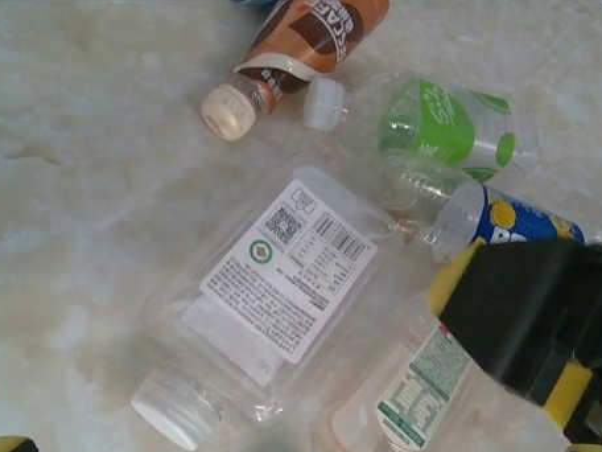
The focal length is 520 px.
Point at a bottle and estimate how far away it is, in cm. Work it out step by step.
Location: (339, 3)
Edge pixels: (268, 18), (324, 74)
Span in the image = √((324 − 268)² + (74 − 18)²) = 79 px
Actual span ≈ 5.1 cm
Distance from the camera = focal length × actual span / span in the image = 520 × 5.1 / 79 = 33.6 cm
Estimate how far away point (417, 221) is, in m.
0.33
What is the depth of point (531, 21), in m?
0.50
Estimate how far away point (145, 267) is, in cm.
29.4
